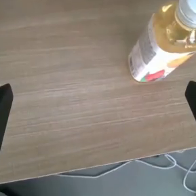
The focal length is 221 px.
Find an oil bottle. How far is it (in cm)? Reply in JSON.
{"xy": [173, 35], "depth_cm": 24.1}
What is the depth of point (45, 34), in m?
0.393
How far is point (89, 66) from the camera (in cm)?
38.2
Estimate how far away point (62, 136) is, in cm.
34.9
